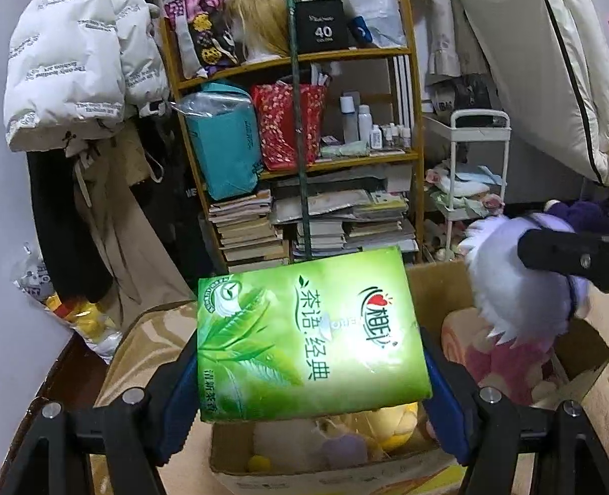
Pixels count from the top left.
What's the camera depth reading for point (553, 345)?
Point (553, 345) sits about 17.4 centimeters away.
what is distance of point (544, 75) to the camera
About 52.3 centimeters.
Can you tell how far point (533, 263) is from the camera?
Approximately 11.6 centimeters.
